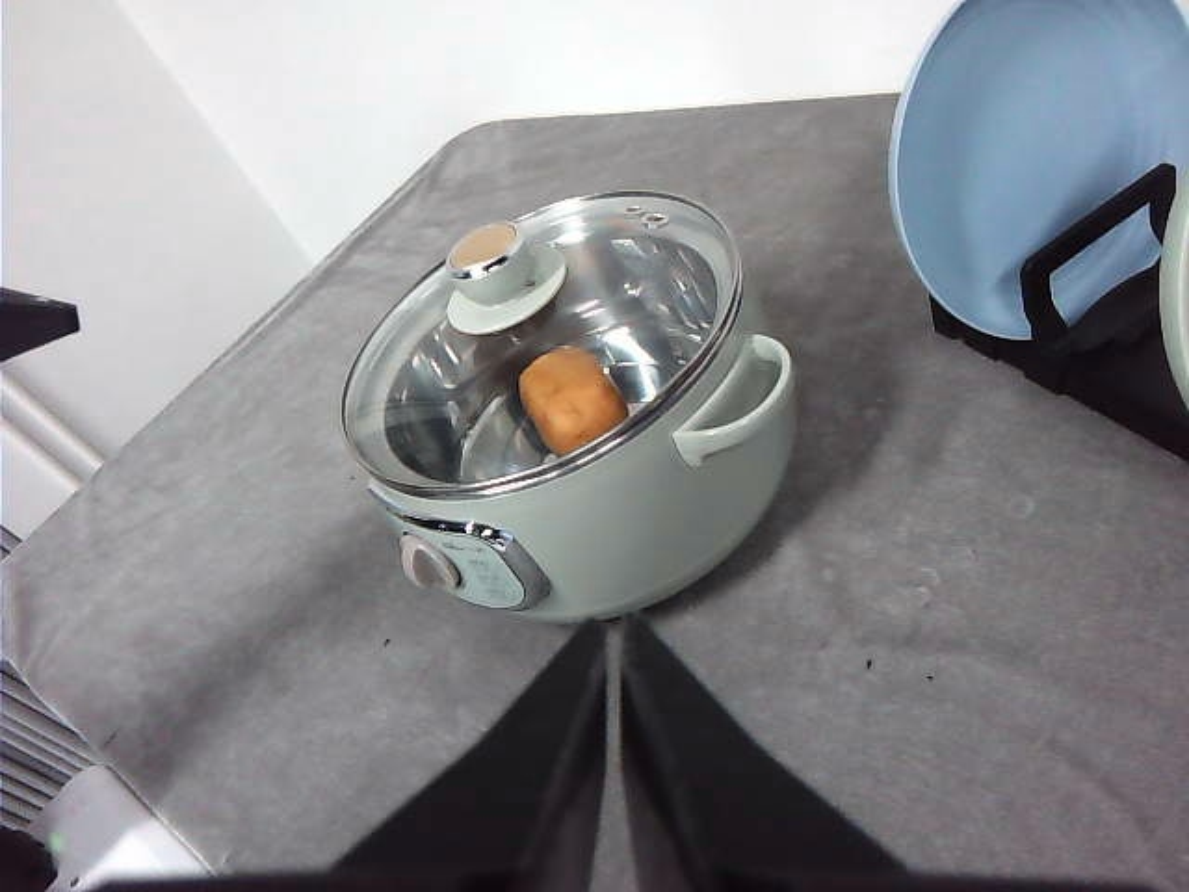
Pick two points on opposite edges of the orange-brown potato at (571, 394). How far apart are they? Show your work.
Actual size ≈ 5.0 cm
Edges: (532, 418), (604, 375)
Size in pixels = sqrt((604 - 532)^2 + (418 - 375)^2) = 84 px
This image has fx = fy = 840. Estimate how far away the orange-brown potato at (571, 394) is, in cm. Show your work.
Distance = focal length * actual size / size in pixels = 840 * 5.0 / 84 = 50.0 cm
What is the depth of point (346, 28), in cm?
110.4
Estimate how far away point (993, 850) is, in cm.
33.4
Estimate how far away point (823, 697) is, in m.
0.40
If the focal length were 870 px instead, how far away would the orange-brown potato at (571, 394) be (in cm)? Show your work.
Distance = focal length * actual size / size in pixels = 870 * 5.0 / 84 = 51.8 cm
